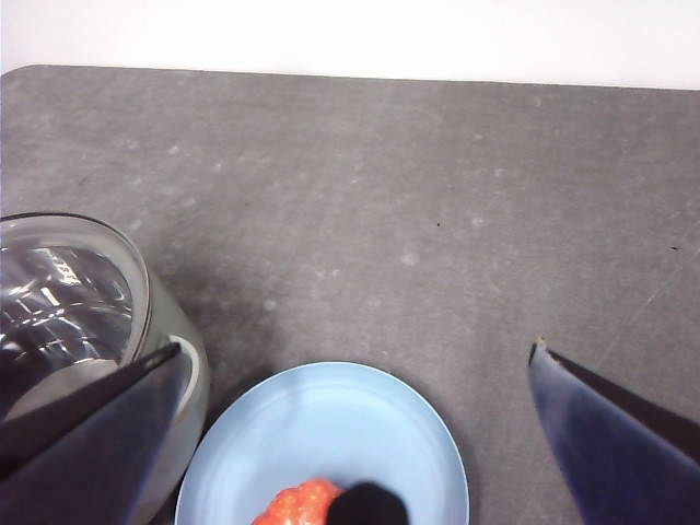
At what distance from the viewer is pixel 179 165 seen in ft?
2.08

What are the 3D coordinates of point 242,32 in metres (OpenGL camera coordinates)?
(-0.173, 0.341, -0.737)

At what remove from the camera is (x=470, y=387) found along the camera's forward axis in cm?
40.4

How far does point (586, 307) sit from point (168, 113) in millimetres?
610

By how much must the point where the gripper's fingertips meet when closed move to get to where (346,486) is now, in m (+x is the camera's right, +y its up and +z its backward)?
(-0.009, -0.139, -0.229)

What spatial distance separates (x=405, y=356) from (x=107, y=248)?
0.822ft

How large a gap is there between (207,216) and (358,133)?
22.1 cm

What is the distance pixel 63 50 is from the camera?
83.9 centimetres

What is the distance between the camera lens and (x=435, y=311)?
1.492ft

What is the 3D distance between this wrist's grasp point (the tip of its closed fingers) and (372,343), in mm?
309

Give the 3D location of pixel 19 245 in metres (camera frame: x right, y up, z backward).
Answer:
(-0.256, 0.012, -0.373)

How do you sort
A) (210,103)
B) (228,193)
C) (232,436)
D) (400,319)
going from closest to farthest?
(232,436), (400,319), (228,193), (210,103)

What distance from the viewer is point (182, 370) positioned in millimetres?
121

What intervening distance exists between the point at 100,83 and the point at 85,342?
0.55m

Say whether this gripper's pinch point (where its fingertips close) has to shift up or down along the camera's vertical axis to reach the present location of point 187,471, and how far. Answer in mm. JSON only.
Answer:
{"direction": "down", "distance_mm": 125}

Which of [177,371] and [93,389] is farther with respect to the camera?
[177,371]

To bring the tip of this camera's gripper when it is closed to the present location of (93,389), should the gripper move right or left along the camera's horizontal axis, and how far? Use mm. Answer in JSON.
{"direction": "left", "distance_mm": 52}

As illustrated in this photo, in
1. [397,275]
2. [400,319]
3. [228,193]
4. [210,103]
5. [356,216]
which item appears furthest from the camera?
[210,103]

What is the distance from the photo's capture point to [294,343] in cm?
44.5

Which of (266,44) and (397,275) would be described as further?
(266,44)

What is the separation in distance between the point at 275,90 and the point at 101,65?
0.34 m

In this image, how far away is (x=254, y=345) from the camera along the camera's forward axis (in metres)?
0.45

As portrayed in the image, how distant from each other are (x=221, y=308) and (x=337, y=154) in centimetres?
25.3

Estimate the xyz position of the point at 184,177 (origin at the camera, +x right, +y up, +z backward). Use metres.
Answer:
(-0.218, 0.104, -0.618)

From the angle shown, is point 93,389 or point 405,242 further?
point 405,242

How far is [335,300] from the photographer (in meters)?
0.47

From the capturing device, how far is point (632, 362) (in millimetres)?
404
